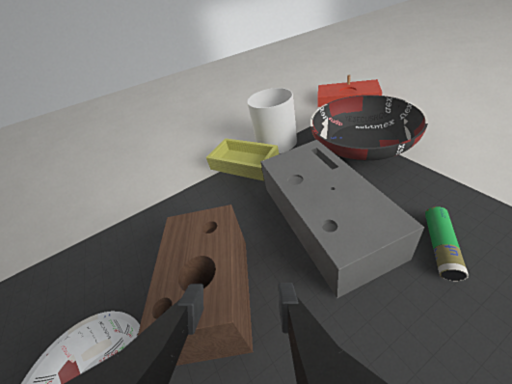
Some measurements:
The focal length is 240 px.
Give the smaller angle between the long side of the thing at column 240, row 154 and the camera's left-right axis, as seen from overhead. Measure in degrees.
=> 28
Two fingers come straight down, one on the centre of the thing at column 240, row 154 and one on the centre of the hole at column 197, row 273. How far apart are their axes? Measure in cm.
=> 20.7
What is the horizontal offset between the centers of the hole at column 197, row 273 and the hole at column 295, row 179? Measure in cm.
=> 13.1
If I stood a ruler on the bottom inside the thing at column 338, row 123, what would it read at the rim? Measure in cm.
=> 3.6
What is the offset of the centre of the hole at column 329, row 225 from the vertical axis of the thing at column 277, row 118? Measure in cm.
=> 21.7
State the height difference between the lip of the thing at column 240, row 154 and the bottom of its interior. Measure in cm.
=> 1.9
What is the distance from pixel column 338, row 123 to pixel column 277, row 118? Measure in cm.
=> 11.2
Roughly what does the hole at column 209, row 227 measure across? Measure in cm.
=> 1.3
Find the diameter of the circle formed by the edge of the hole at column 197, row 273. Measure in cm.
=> 2.8
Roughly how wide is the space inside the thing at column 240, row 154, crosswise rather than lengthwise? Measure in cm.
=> 4.3
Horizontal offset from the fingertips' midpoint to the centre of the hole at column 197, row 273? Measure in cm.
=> 5.7
